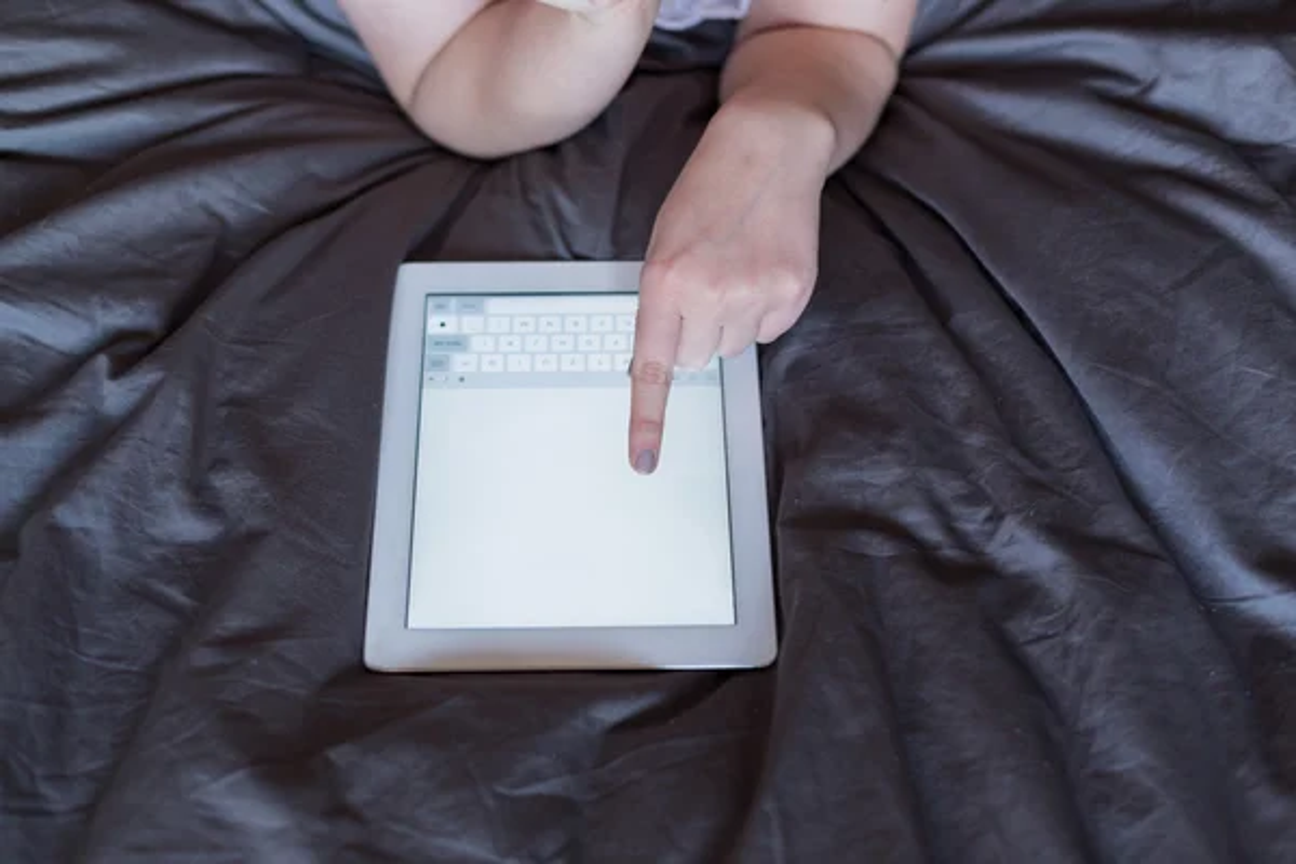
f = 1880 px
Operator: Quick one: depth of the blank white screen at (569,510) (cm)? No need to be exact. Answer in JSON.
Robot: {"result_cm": 89}
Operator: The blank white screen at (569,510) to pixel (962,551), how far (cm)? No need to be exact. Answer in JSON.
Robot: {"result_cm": 18}
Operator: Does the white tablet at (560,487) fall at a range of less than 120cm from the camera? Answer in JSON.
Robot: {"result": true}
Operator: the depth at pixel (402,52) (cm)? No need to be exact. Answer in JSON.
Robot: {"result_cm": 99}
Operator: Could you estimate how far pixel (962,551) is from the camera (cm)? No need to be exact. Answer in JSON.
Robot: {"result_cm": 87}
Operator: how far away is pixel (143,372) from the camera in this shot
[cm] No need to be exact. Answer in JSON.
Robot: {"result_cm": 90}
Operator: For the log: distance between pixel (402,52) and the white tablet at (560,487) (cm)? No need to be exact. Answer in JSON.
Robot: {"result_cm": 26}
